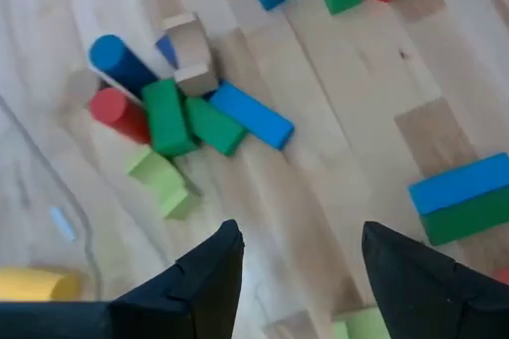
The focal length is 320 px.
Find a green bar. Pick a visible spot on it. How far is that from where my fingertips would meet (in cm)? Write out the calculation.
Where the fingertips would meet: pixel (303, 239), depth ≈ 11.0 cm
Green bar: pixel (477, 211), depth ≈ 24.3 cm
Forward = object depth − fingertip depth = 24.3 − 11.0 = 13.3 cm
Right of the fingertips ≈ 14.5 cm
Down from the fingertips ≈ 0.3 cm
Straight-line distance = √(forward² + right² + down²) = √(13.3² + 14.5² + 0.3²) = 19.7 cm
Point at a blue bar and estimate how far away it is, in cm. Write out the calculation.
Location: (465, 183)
Opposite edges: (458, 167), (468, 199)
Apparent span = √((468 − 458)² + (199 − 167)²) = 34 px
True span ≈ 2.5 cm
Depth = focal length × true span / apparent span = 320 × 2.5 / 34 = 23.5 cm
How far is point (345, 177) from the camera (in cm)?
27.4
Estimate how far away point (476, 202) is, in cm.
24.4
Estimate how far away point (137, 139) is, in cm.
28.2
